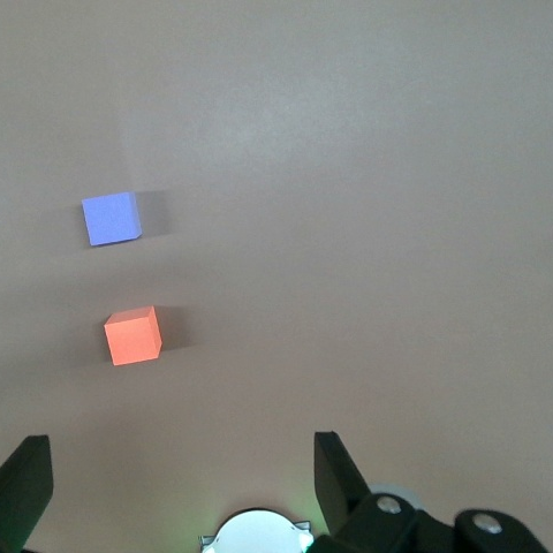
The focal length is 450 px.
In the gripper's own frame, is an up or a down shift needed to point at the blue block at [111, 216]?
It's up.
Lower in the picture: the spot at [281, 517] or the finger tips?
In the picture, the spot at [281, 517] appears lower than the finger tips.
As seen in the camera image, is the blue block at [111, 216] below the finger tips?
No.
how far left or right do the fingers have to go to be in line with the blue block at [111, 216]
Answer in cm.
Estimate: 11.5 centimeters to the left.
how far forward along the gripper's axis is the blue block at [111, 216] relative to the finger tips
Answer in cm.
It's 42.1 centimeters.
